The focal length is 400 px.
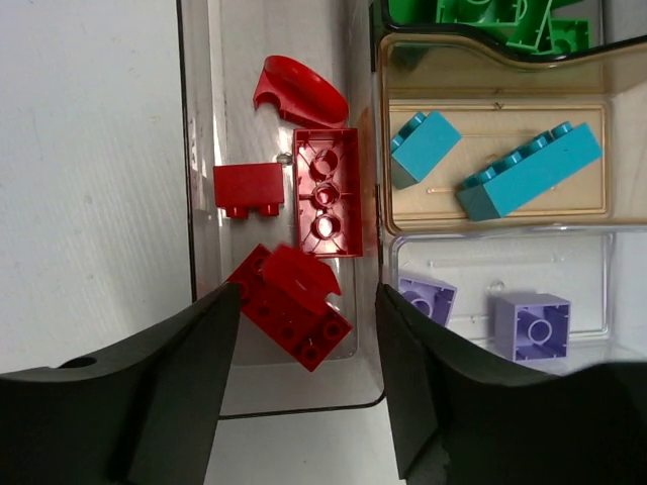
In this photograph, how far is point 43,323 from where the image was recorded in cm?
20.7

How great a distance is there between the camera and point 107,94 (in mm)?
207

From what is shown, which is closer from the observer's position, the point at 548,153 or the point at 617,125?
the point at 548,153

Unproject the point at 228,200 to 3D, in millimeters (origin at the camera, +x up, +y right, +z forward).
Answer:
(22, -44, 182)

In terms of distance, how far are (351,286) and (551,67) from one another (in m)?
0.15

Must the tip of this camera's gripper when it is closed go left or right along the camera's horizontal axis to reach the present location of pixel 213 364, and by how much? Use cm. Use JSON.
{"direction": "left", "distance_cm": 2.6}

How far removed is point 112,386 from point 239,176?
13.4 centimetres

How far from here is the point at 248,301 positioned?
0.648ft

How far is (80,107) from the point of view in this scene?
0.21 meters

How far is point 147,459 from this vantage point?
2.91 inches

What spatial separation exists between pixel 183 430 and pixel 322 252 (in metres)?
0.12

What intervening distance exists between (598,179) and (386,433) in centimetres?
19.5

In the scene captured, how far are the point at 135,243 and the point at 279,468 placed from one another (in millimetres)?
148

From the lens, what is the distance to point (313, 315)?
19.8 cm

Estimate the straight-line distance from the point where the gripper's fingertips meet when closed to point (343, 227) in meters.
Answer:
0.06

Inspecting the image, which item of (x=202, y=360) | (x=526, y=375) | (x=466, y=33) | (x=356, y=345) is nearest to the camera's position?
(x=526, y=375)

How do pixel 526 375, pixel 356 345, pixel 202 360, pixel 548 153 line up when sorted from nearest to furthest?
pixel 526 375, pixel 202 360, pixel 548 153, pixel 356 345

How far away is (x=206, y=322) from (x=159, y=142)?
0.456ft

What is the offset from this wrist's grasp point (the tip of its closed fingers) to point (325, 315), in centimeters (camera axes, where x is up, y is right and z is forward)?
(-1.7, 0.7, 4.9)

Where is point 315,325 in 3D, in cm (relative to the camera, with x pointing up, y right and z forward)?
(-3.9, -0.4, 19.9)

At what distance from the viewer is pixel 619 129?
0.746ft

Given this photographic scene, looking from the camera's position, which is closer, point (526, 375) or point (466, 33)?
point (526, 375)

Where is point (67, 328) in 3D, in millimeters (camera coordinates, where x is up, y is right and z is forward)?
(-43, -136, 208)

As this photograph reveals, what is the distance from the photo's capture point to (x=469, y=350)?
0.09m

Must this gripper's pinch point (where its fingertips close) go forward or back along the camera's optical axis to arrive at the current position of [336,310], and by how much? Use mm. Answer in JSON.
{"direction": "forward", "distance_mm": 52}

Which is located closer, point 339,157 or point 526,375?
point 526,375

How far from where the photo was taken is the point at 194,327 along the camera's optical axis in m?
0.10
